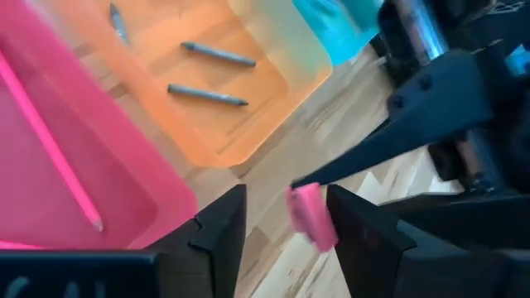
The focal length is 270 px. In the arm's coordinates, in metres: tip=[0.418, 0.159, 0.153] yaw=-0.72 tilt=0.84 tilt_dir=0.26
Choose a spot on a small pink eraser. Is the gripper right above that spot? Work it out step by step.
Small pink eraser: pixel (311, 217)
Going straight down, the gripper lands at: (291, 198)
Offset right in the picture ≈ 0.000 m
Offset up in the picture ≈ -0.008 m
Picture right, in the arm's axes = (cos(yaw), sin(yaw)) = (cos(-0.72), sin(-0.72)) = (0.752, -0.659)
Picture up, in the arm's axes = (-sin(yaw), cos(yaw)) = (0.659, 0.752)
Move = offset right × picture right + offset up × picture up = 0.000 × (0.752, -0.659) + (-0.008) × (0.659, 0.752) = (-0.005, -0.006) m
New position = tip + move = (0.418, 0.159) + (-0.005, -0.006) = (0.413, 0.153) m
Distance to move = √((-0.005)² + (-0.006)²) = 0.008 m
Lined up (within 0.02 m)? 0.008 < 0.02, so yes
